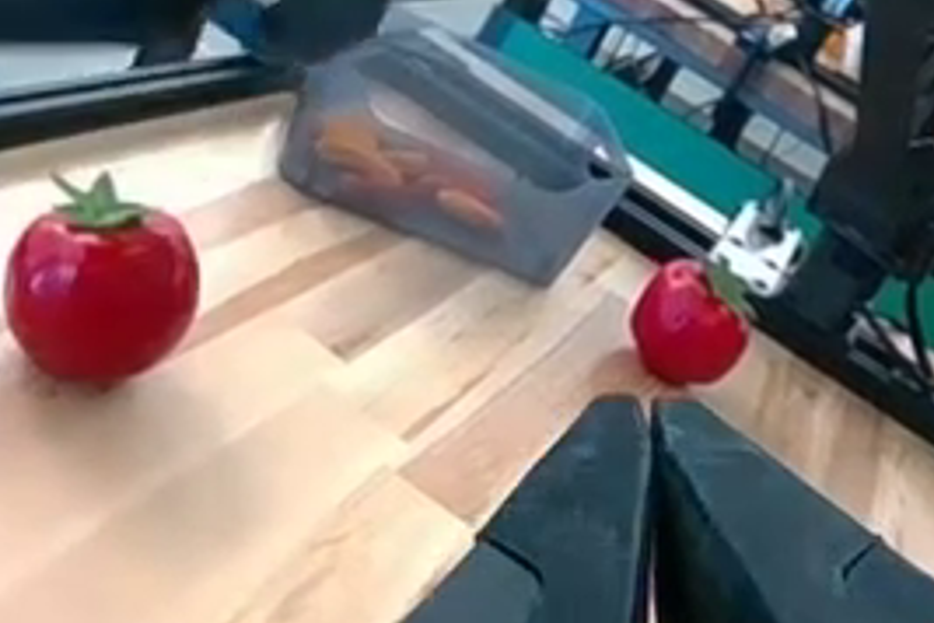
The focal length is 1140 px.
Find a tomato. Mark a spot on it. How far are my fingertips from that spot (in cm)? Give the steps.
Where the fingertips would meet: pixel (657, 456), depth: about 11.0 cm
Tomato: pixel (99, 285), depth: about 38.2 cm
Ahead = object depth - fingertip depth = 38.2 - 11.0 = 27.2 cm
Right of the fingertips: about -16.3 cm
Down from the fingertips: about -1.0 cm
Distance = sqrt(ahead^2 + right^2 + down^2) = sqrt(27.2^2 + (-16.3)^2 + (-1.0)^2) = 31.7 cm
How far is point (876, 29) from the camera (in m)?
0.578
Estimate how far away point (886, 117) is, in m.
0.641
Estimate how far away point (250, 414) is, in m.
0.445
